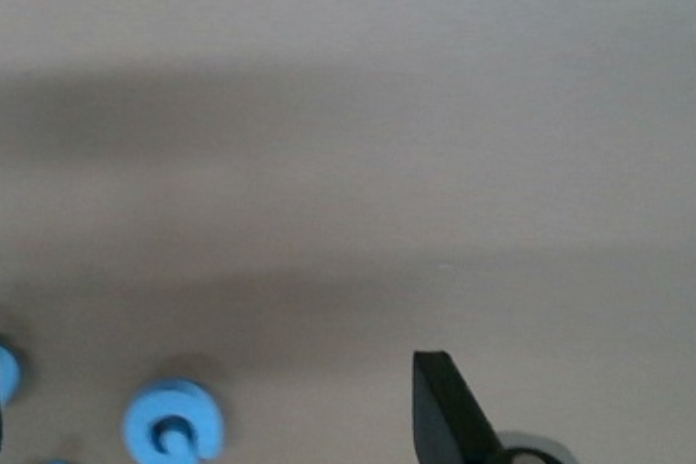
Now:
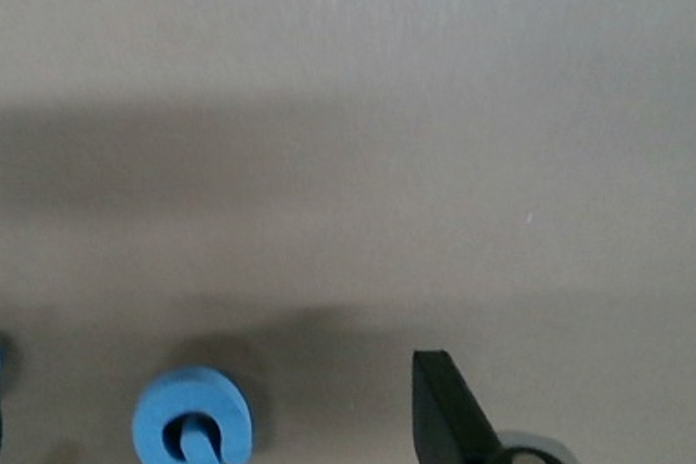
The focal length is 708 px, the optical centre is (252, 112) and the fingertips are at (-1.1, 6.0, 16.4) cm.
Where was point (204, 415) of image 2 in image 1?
[182, 418]
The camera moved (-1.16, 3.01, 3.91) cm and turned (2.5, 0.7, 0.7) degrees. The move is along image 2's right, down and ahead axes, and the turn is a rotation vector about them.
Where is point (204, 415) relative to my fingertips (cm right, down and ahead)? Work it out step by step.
Same point in image 1: (182, 418)
Lens distortion: small
Without the rotation = (182, 418) rotated by (-2.5, -0.7, -0.7) degrees = (176, 457)
Disparity in y = 457 - 415 = 42 px
Pixels from centre = 457 - 112 = 345 px
Depth = (focal length · move down - pixels from centre · move ahead) / disparity = (708 · 3.01 - 345 · 3.91) / 42 = (2131.08 - 1348.95) / 42 = 782.13 / 42 = 18.6 cm
Right of the camera = (x - centre x) · depth / focal length = (204 - 252) · 18.6 / 708 = -1.3 cm
Down from the camera = (y - centre y) · depth / focal length = (415 - 112) · 18.6 / 708 = 8.0 cm
From the fingertips = (right, down, depth) - fingertips = (-1.3, 8.0, 18.6) - (-1.1, 6.0, 16.4) = (-0.2, 2.0, 2.2) cm
Between the fingers? no
